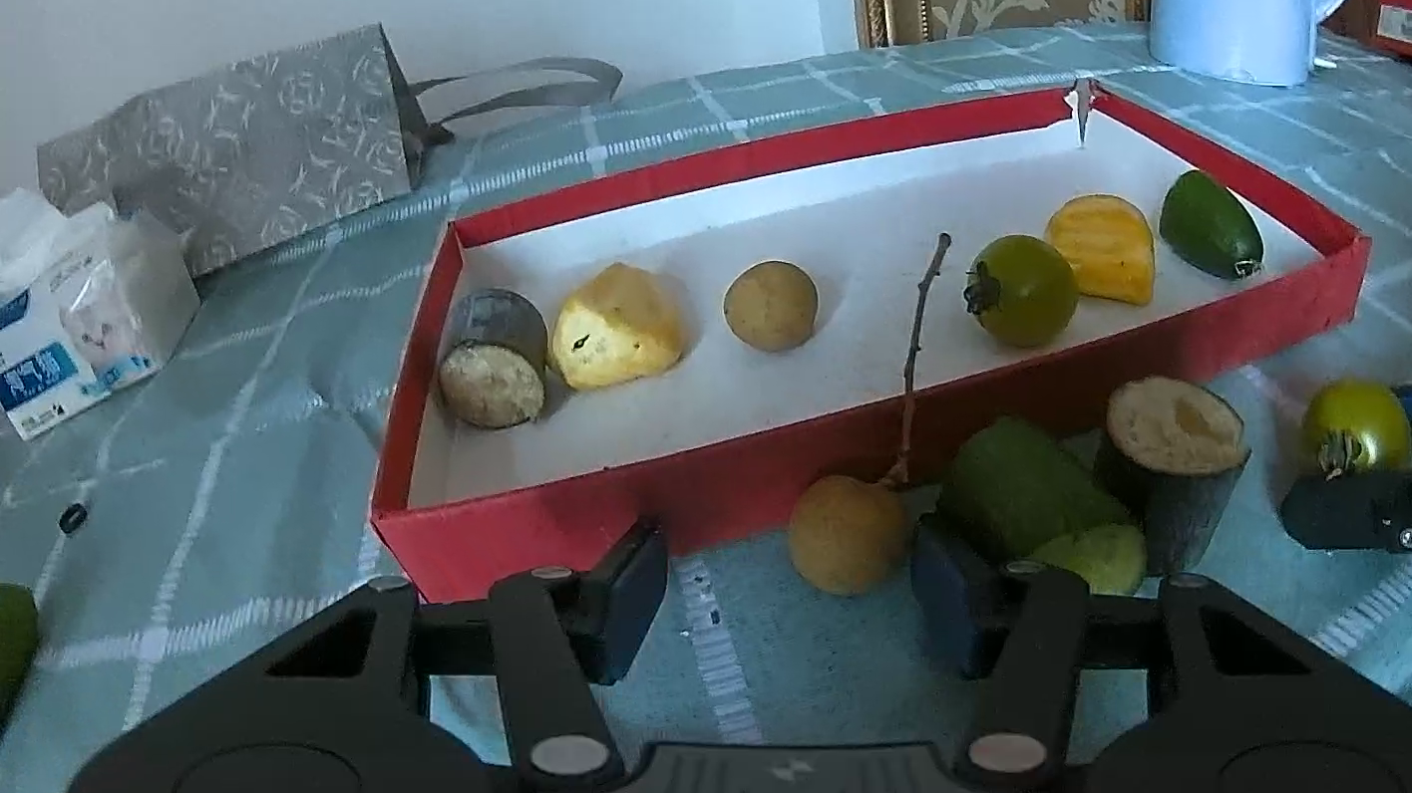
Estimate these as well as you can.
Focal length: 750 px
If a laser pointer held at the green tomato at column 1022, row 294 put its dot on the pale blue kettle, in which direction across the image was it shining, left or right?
Right.

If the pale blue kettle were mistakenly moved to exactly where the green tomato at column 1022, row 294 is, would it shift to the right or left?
Left.

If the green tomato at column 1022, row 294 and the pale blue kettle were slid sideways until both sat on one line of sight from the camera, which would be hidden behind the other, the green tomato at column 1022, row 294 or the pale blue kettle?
The pale blue kettle.

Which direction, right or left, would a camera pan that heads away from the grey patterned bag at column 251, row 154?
Right.

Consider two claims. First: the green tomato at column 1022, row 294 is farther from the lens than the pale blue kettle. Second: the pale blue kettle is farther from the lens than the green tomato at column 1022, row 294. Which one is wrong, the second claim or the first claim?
The first claim.

